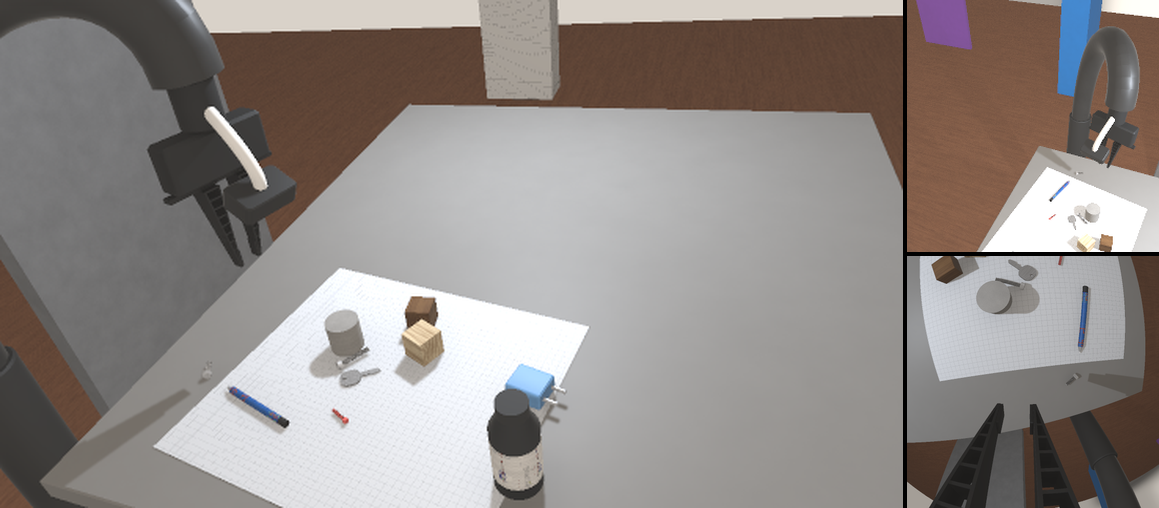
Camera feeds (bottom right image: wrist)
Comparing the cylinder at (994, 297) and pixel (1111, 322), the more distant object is pixel (1111, 322).
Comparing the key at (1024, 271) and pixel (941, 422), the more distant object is pixel (941, 422).
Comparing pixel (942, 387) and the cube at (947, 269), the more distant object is pixel (942, 387).
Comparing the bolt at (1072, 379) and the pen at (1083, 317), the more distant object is the bolt.
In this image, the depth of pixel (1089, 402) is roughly 26.1 cm.
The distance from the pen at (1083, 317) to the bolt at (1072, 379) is 10.1 cm.
